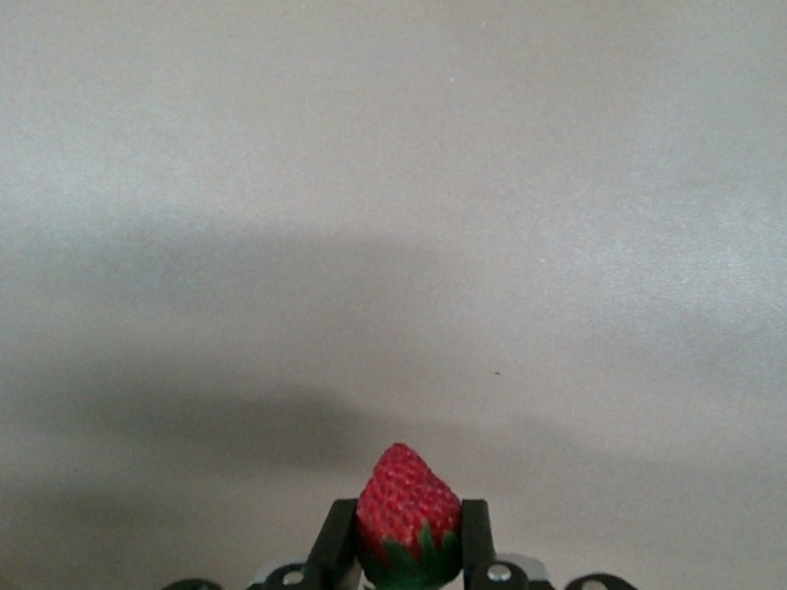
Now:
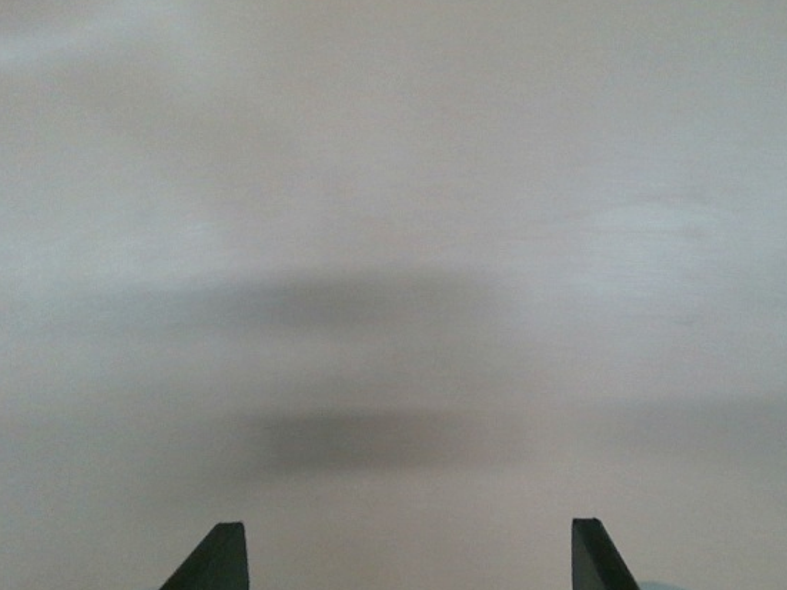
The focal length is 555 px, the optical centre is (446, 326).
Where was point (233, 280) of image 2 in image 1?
[483, 163]
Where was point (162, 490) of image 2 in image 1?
[312, 442]
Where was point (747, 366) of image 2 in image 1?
out of view
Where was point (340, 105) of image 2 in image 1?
out of view
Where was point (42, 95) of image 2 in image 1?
out of view
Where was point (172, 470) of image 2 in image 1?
[332, 417]
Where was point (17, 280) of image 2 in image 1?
[158, 105]
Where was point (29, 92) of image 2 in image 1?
out of view
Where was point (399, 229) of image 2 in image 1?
[737, 134]
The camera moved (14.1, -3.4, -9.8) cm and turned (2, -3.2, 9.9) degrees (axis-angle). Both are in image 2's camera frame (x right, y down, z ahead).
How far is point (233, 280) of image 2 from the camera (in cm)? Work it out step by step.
Match in image 1: (483, 163)
Lens distortion: small
Corrected for the turn = (483, 163) rotated by (-2, 3.2, -9.9) degrees = (487, 177)
Shift in x = 487 − 233 = 254 px
Pixels from centre = 487 − 446 = 41 px
Depth = (focal length × move right − pixels from centre × move ahead) ÷ shift = (555 × 14.1 − 41 × (-9.8)) ÷ 254 = (7825.5 − (-401.8)) ÷ 254 = 8227.3 ÷ 254 = 32.4 cm
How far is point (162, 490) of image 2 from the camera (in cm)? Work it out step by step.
Match in image 1: (312, 442)
Lens distortion: small
Corrected for the turn = (312, 442) rotated by (-2, 3.2, -9.9) degrees = (367, 480)
Shift in x = 367 − 162 = 205 px
Pixels from centre = 367 − 446 = -79 px
Depth = (focal length × move right − pixels from centre × move ahead) ÷ shift = (555 × 14.1 − (-79) × (-9.8)) ÷ 205 = (7825.5 − 774.2) ÷ 205 = 7051.3 ÷ 205 = 34.4 cm
